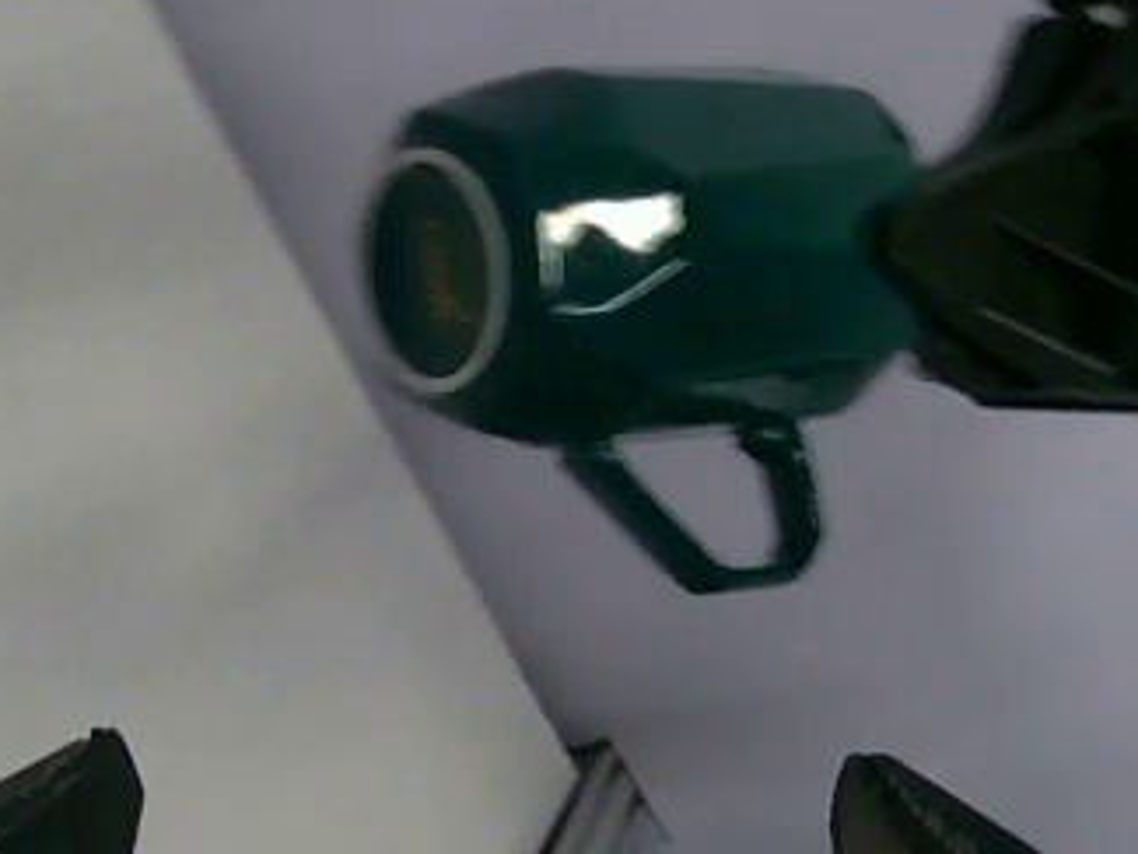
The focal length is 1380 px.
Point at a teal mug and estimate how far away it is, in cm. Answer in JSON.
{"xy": [614, 260], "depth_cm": 26.2}
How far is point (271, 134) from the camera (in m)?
0.837
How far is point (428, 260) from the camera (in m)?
0.273
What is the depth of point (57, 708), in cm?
55.1
